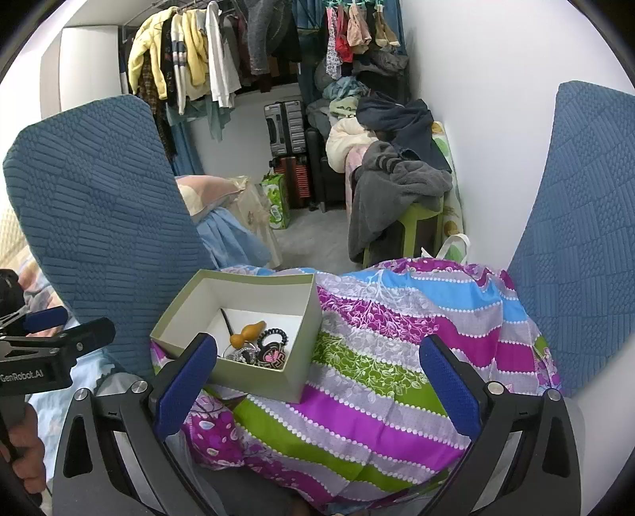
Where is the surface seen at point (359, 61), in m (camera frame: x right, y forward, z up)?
(0.255, 1.024, 1.171)

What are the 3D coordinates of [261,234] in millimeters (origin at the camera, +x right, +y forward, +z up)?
(-217, 973, 123)

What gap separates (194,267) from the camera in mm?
503

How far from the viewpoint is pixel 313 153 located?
1.494 meters

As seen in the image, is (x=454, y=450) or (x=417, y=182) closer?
(x=454, y=450)

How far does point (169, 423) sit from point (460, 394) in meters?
0.103

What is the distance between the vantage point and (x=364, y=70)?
1.127m

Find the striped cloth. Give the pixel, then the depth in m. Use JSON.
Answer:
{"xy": [381, 373], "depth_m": 0.342}

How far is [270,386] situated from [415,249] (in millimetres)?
730

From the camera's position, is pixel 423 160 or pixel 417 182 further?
pixel 423 160

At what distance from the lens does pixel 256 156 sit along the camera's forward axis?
2.165 metres

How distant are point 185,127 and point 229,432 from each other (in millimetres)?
2572

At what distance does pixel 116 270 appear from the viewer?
303 mm

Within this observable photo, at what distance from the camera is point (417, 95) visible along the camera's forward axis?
45.23 inches

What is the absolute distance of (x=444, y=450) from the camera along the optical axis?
0.741 feet

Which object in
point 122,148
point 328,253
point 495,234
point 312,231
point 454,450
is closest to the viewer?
point 454,450

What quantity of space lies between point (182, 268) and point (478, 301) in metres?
0.604

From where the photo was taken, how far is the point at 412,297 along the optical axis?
43.8 centimetres
